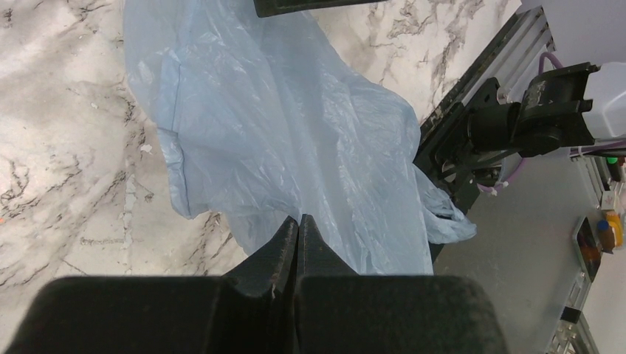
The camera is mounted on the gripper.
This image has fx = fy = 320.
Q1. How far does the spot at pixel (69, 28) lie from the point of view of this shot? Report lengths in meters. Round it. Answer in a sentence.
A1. The spot at pixel (69, 28) is at a depth of 0.22m.

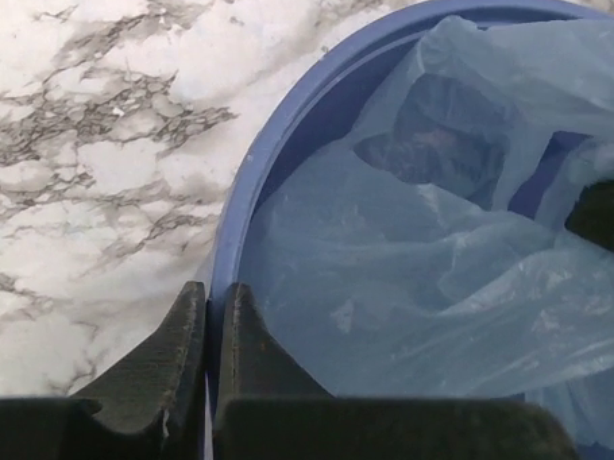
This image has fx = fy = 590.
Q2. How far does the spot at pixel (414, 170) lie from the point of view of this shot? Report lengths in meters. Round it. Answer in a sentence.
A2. The spot at pixel (414, 170) is at a depth of 0.19m.

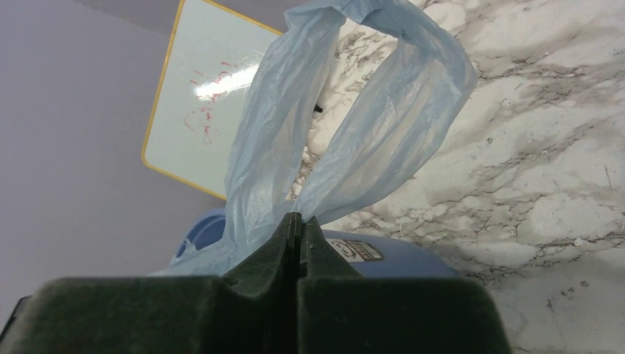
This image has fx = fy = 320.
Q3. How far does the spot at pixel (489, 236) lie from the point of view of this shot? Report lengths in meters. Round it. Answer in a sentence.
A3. The spot at pixel (489, 236) is at a depth of 0.35m.

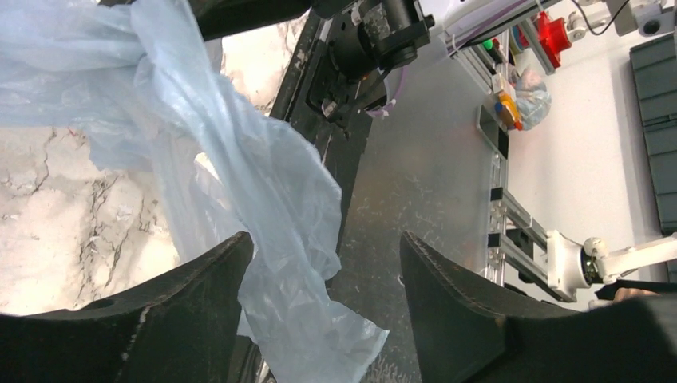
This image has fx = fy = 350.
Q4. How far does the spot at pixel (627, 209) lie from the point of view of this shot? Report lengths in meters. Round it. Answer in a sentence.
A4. The spot at pixel (627, 209) is at a depth of 1.93m.

